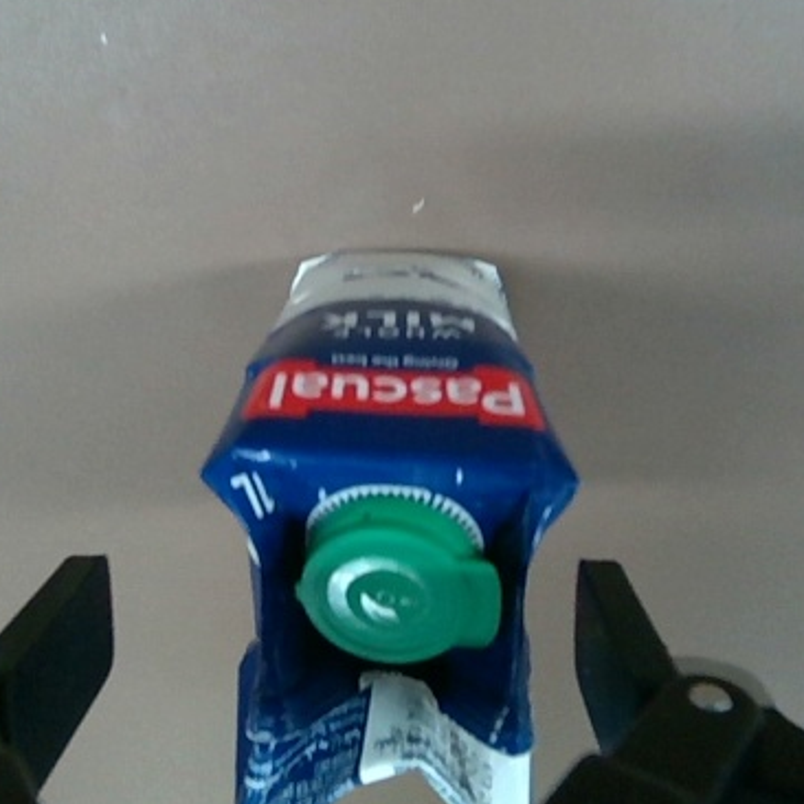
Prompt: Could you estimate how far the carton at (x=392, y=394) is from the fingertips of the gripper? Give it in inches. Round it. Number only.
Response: 2

